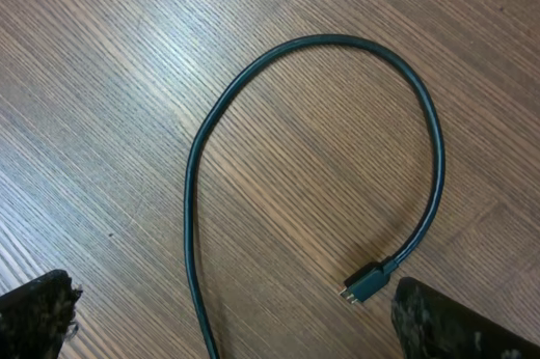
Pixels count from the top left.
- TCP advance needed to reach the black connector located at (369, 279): 0.069 m
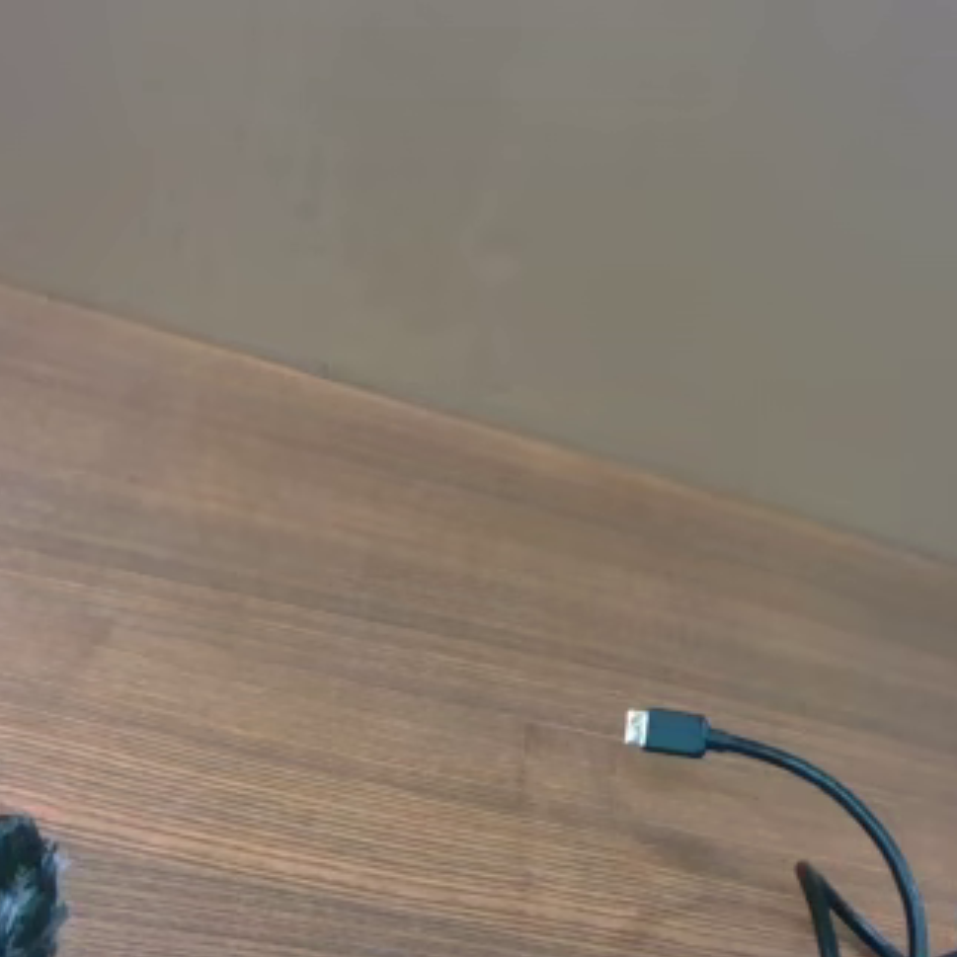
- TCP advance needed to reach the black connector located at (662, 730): 0.220 m
